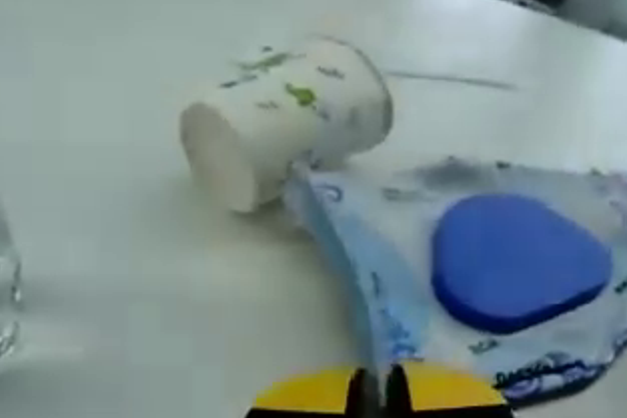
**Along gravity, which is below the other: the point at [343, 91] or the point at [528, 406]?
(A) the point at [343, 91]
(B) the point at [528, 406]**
(B) the point at [528, 406]

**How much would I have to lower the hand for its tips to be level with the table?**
0.7 inches

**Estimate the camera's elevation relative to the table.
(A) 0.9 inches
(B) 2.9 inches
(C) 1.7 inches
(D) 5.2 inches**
(D) 5.2 inches

